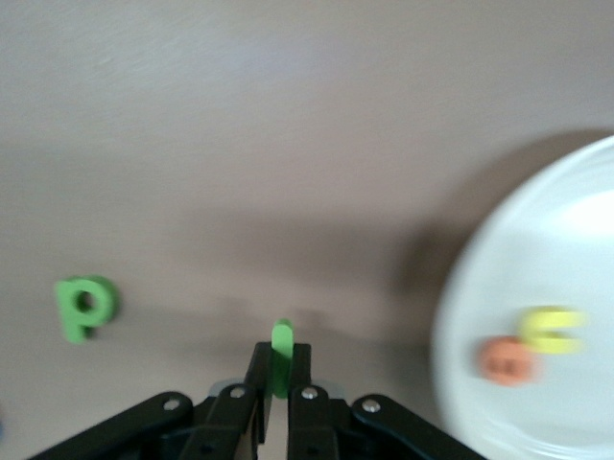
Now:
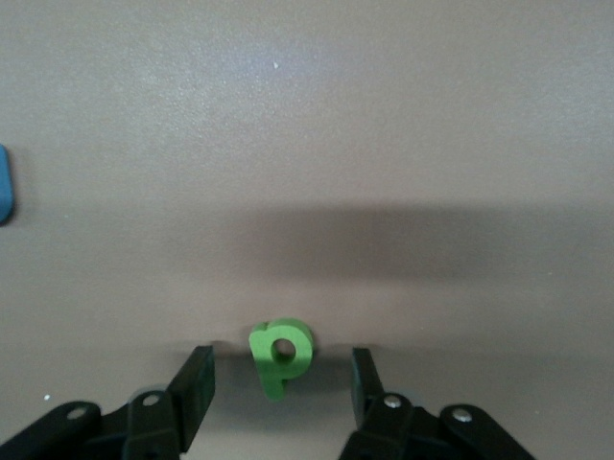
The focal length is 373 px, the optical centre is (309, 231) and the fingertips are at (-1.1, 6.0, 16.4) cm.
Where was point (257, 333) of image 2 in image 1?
[64, 283]
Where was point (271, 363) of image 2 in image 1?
[71, 310]
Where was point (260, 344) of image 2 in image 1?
[64, 293]
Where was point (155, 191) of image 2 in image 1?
out of view
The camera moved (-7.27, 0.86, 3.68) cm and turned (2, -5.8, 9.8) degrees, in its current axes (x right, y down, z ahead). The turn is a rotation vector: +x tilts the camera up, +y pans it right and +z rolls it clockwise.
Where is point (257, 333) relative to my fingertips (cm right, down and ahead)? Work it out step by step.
Same point in image 1: (64, 283)
Lens distortion: small
With the camera's turn undone = (64, 283) rotated by (-2, 5.8, -9.8) degrees = (126, 329)
Parallax in x = 126 - 257 = -131 px
Pixels from centre = 126 - 309 = -183 px
Depth = (focal length * move right - pixels from centre * move ahead) / parallax = (373 * (-7.27) - (-183) * 3.68) / (-131) = (-2711.71 - (-673.44)) / (-131) = -2038.27 / (-131) = 15.6 cm
Right of the camera = (x - centre x) * depth / focal length = (257 - 309) * 15.6 / 373 = -2.2 cm
Down from the camera = (y - centre y) * depth / focal length = (333 - 231) * 15.6 / 373 = 4.3 cm
Offset = (right, down, depth) - fingertips = (-2.2, 4.3, 15.6) - (-1.1, 6.0, 16.4) = (-1.1, -1.7, -0.8) cm
Between the fingers? maybe
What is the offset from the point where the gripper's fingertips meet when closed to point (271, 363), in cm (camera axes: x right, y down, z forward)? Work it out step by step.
Same point in image 1: (71, 310)
Lens distortion: small
With the camera's turn undone = (71, 310) rotated by (-2, 5.8, -9.8) degrees = (136, 354)
Parallax in x = 136 - 271 = -135 px
Pixels from centre = 136 - 309 = -173 px
Depth = (focal length * move right - pixels from centre * move ahead) / parallax = (373 * (-7.27) - (-173) * 3.68) / (-135) = (-2711.71 - (-636.64)) / (-135) = -2075.07 / (-135) = 15.4 cm
Right of the camera = (x - centre x) * depth / focal length = (271 - 309) * 15.4 / 373 = -1.6 cm
Down from the camera = (y - centre y) * depth / focal length = (363 - 231) * 15.4 / 373 = 5.4 cm
Offset = (right, down, depth) - fingertips = (-1.6, 5.4, 15.4) - (-1.1, 6.0, 16.4) = (-0.5, -0.6, -1.0) cm
Between the fingers? yes
